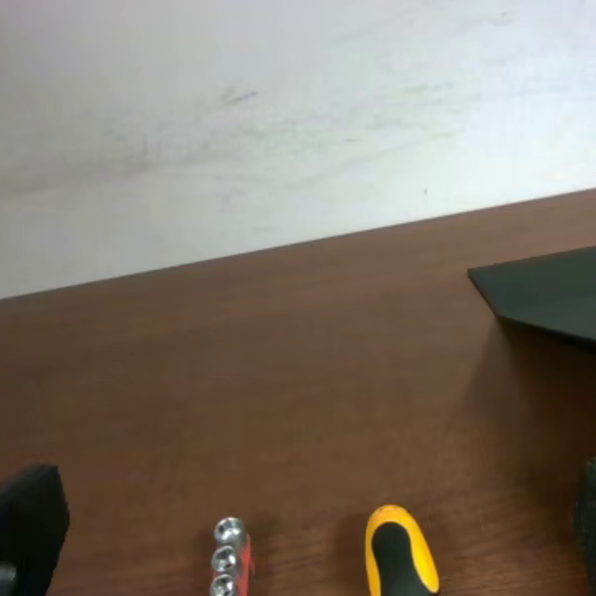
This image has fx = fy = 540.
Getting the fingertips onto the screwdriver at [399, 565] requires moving 34 millimeters right, 132 millimeters down and 86 millimeters forward.
